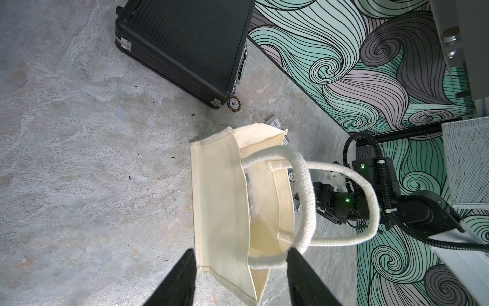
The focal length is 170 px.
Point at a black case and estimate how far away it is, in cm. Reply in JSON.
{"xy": [186, 37], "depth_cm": 32.1}
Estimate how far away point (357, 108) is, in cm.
72.4
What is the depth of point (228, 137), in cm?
25.5
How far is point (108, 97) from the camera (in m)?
0.279
